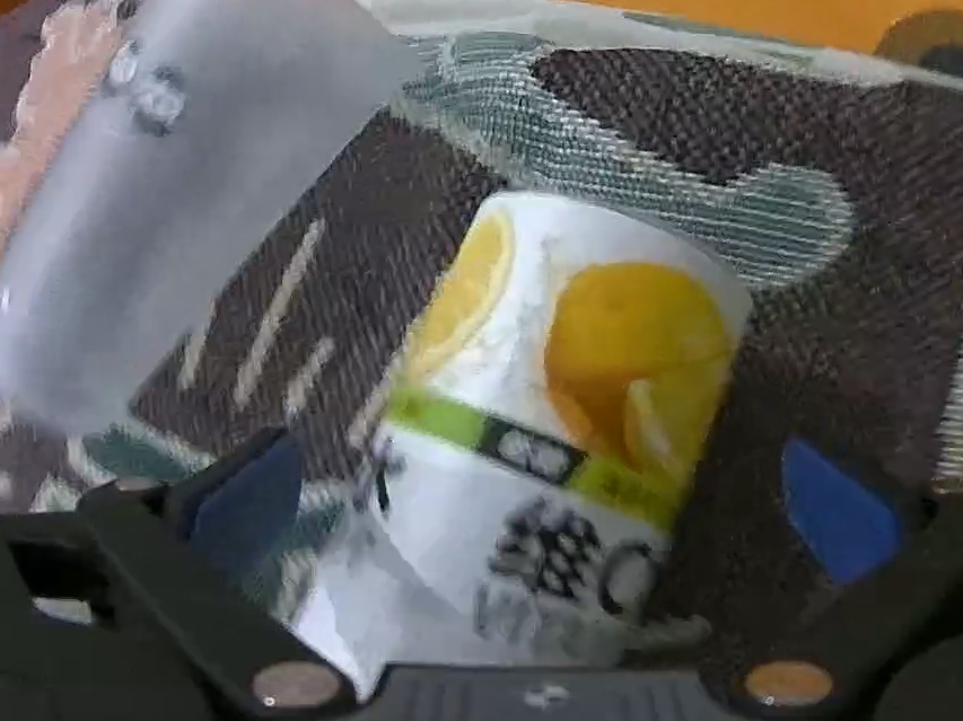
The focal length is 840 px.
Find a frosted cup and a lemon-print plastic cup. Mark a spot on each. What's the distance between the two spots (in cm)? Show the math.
Frosted cup: pixel (247, 68), depth ≈ 20.0 cm
Lemon-print plastic cup: pixel (567, 363), depth ≈ 14.0 cm
Difference in the image plane ≈ 10.2 cm
Depth difference = 20.0 - 14.0 = 6.0 cm
Total distance = sqrt(difference in the image plane^2 + depth difference^2) = sqrt(10.2^2 + 6.0^2) = 11.8 cm
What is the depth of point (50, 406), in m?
0.209
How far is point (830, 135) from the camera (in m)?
0.198
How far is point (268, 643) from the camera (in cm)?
6.5
